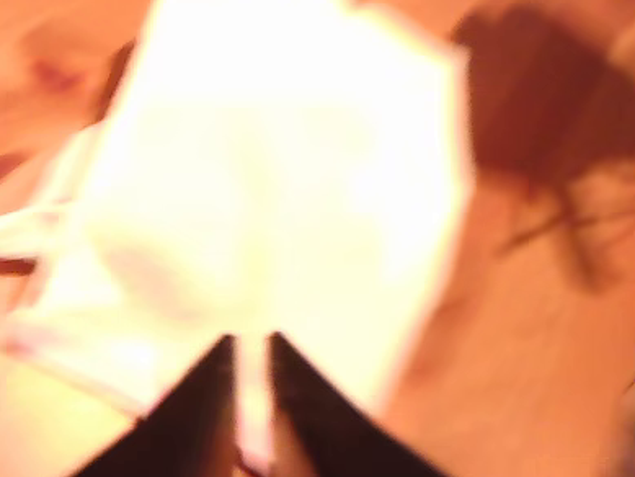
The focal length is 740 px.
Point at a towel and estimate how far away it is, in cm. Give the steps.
Pixel: (279, 188)
Edge pixels: (113, 99), (418, 339)
Span in the image = √((418 - 113)² + (339 - 99)²) = 388 px
Physical span ≈ 15.5 cm
Distance from the camera = focal length · physical span / span in the image = 740 · 15.5 / 388 = 29.6 cm
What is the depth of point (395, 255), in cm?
30.8
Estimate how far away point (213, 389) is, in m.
0.11
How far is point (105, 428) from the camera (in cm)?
23.8
